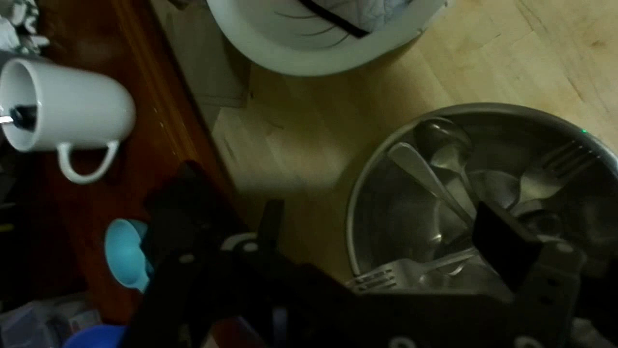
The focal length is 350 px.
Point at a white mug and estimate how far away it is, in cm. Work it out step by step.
Location: (81, 104)
Endpoints: (36, 151), (83, 70)
Span in pixels = √((83 - 36)² + (151 - 70)²) = 94 px
True span ≈ 9.1 cm
Depth = focal length × true span / span in pixels = 350 × 9.1 / 94 = 33.9 cm
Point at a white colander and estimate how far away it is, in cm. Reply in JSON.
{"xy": [299, 61], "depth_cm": 28.8}
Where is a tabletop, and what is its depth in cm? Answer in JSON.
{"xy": [541, 62], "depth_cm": 33.2}
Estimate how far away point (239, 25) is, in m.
0.317
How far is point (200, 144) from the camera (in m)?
0.376
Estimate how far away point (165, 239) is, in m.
0.311
